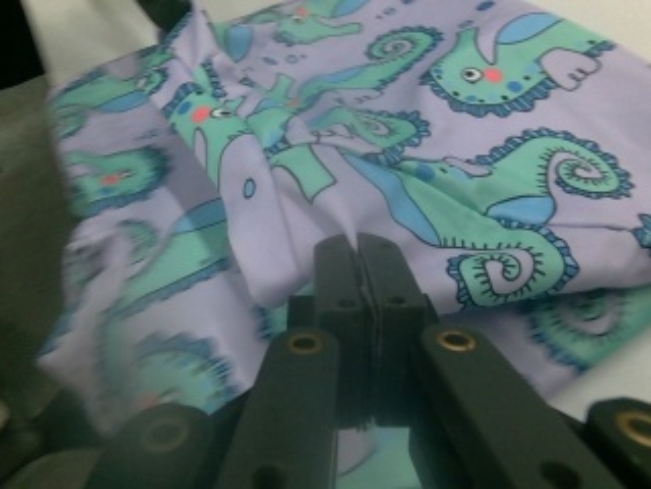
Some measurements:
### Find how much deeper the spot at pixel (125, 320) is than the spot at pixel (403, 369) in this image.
around 9.0 cm

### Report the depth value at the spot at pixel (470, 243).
around 13.2 cm

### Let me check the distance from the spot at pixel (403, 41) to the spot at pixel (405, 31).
around 1.1 cm

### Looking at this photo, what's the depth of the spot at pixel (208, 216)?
around 19.6 cm

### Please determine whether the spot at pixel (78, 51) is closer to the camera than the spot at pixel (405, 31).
nope

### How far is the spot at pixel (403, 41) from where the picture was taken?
around 23.6 cm

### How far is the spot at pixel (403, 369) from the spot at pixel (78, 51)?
around 32.3 cm

